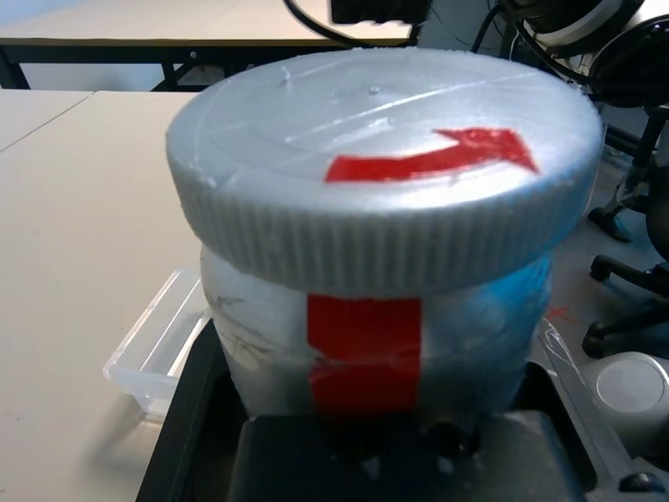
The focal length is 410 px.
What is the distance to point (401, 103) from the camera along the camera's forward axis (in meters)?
0.067

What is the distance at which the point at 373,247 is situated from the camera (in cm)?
5.3

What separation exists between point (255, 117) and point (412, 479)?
0.193 ft

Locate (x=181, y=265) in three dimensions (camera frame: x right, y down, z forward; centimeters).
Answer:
(-13.4, 1.1, 35.9)

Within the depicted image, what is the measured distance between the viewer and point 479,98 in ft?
0.220

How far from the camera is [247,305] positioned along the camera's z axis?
0.066 meters

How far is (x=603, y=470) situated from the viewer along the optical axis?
63 mm

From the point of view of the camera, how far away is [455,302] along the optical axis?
0.060 metres

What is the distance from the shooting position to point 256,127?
6.3 cm

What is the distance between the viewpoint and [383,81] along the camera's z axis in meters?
0.074

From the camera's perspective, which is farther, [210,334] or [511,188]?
[210,334]

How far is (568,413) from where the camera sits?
7.2cm

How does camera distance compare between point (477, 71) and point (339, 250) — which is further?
point (477, 71)

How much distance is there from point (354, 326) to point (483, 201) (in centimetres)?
2.5

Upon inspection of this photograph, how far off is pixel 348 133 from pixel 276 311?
29mm

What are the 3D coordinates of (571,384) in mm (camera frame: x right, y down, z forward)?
(44, 25, 77)

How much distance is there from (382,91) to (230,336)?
5.0 centimetres

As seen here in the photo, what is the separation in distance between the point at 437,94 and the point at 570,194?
2.9 centimetres

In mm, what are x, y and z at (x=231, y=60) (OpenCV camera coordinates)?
(-285, -533, 1135)

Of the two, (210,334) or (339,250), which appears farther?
(210,334)
